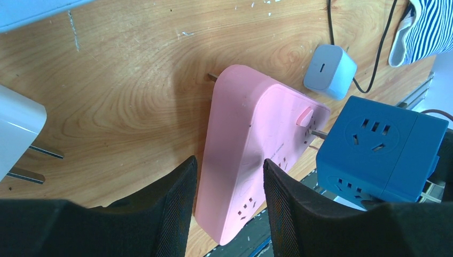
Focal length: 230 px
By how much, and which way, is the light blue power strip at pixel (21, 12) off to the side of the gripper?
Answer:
6.0 cm to the left
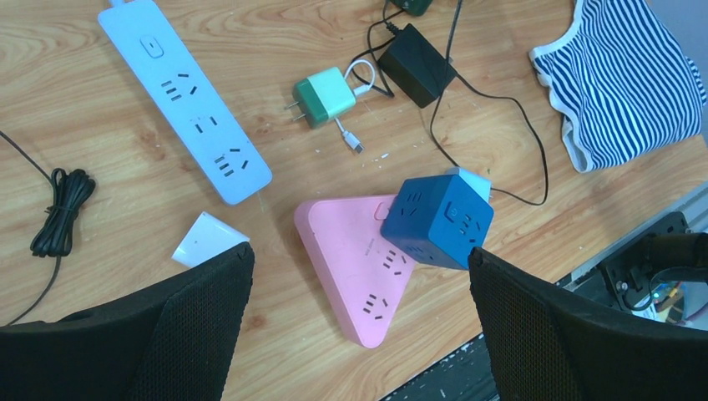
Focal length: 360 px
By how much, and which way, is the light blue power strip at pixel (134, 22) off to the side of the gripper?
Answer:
17.6 cm to the left
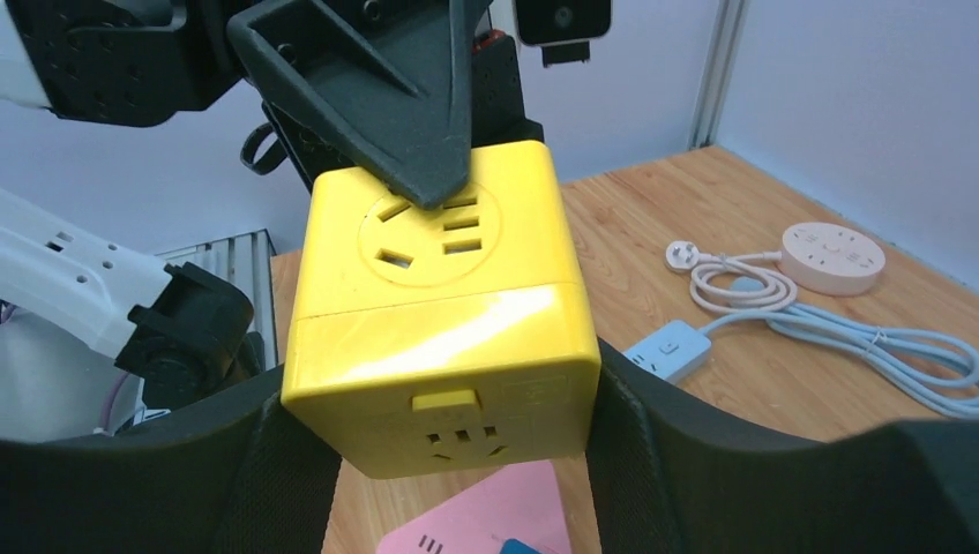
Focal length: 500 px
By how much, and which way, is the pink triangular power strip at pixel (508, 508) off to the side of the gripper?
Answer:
2.2 cm to the right
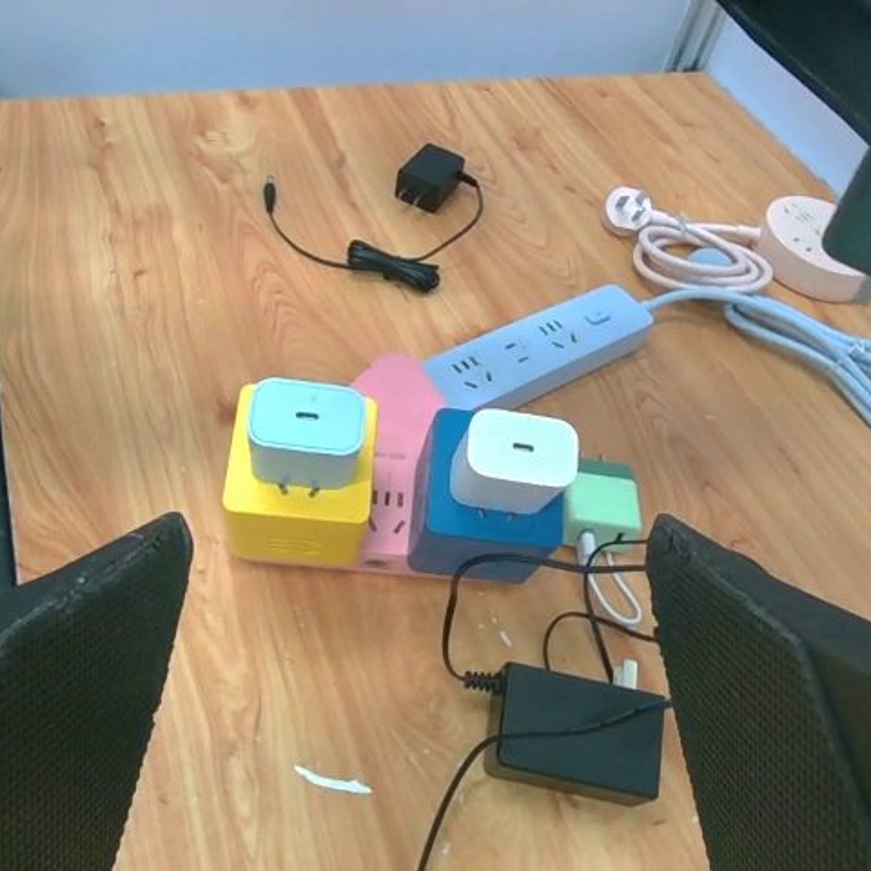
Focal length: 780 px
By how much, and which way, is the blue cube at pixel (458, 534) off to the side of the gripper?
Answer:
1.0 cm to the right
